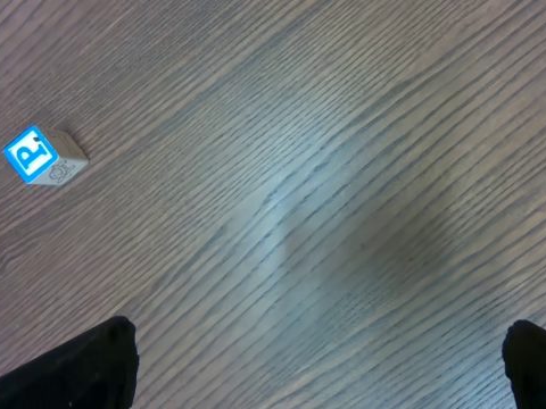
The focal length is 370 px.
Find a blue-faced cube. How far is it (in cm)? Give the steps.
Pixel: (44, 157)
Edge pixels: (22, 176), (69, 136)
Size in the image = sqrt((69 - 22)**2 + (176 - 136)**2) = 62 px
Real size ~ 4.2 cm
Distance = focal length * real size / size in the image = 370 * 4.2 / 62 = 25.1 cm
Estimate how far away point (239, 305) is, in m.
0.27
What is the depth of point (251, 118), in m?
0.27
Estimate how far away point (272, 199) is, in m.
0.27
